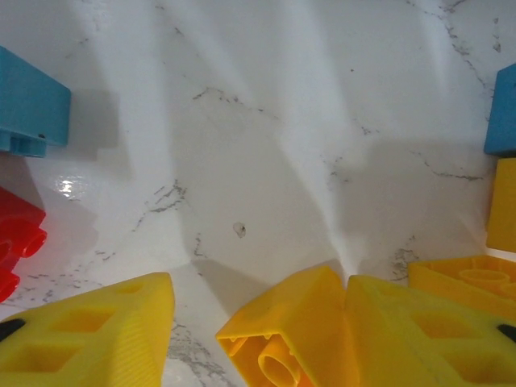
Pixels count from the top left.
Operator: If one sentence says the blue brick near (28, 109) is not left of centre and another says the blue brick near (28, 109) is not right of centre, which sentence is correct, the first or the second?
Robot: the second
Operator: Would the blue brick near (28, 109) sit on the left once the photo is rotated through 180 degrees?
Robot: no
